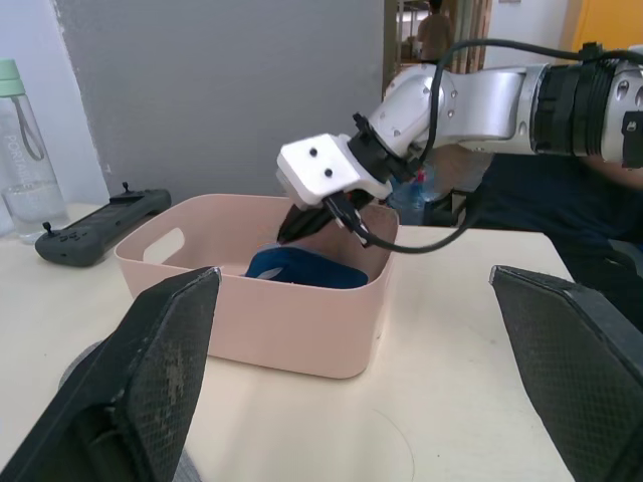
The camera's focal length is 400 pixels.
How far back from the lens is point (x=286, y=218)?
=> around 15.0 inches
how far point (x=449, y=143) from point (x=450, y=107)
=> around 1.1 inches
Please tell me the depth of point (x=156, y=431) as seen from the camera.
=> around 2.5 inches
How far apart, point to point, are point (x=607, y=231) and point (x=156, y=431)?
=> around 47.2 inches
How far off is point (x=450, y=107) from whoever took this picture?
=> around 11.7 inches
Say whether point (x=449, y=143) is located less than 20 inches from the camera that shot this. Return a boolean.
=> true
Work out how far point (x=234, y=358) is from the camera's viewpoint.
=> around 13.3 inches
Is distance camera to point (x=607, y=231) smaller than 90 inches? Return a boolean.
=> true
